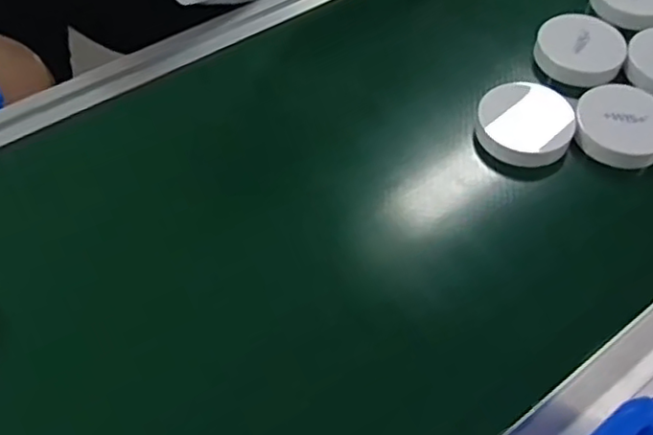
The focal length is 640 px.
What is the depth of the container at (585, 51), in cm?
57.3
